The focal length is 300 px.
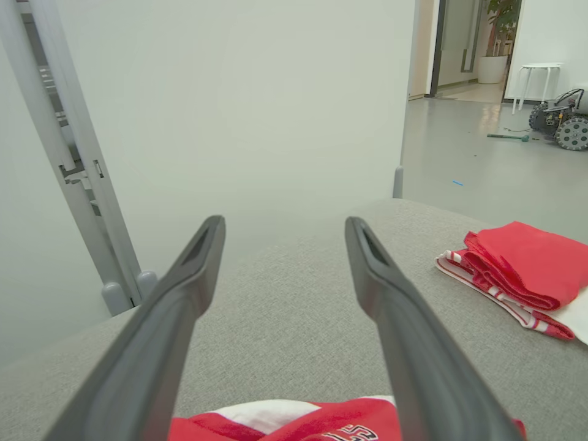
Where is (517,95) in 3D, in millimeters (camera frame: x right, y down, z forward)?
(2347, -1312, 3150)

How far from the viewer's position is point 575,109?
6.632 feet

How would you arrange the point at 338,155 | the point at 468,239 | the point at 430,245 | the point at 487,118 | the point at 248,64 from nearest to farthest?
the point at 468,239 < the point at 430,245 < the point at 248,64 < the point at 338,155 < the point at 487,118

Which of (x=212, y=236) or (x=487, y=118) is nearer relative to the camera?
(x=212, y=236)

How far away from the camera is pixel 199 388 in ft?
0.893

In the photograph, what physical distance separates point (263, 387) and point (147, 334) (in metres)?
0.243

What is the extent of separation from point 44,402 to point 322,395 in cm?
26.3

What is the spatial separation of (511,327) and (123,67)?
0.687 meters

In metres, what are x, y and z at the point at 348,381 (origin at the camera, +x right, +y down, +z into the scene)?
(0.049, 0.145, 0.275)

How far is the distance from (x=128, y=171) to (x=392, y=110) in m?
0.854

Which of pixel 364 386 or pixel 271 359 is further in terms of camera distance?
pixel 271 359

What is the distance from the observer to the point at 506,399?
261mm

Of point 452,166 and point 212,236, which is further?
point 452,166

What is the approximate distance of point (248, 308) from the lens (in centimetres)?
36.4

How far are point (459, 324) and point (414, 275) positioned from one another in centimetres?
8.4

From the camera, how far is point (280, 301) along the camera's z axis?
1.211 feet

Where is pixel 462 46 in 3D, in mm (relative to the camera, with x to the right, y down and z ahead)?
(2144, -2209, 3763)

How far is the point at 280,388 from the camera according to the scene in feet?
0.886

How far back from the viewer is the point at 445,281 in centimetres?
39.0

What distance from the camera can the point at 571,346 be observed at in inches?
12.07

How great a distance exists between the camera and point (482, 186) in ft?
5.839

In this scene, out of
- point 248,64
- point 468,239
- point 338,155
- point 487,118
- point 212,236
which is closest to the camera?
point 212,236

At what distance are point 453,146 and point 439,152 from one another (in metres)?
0.203
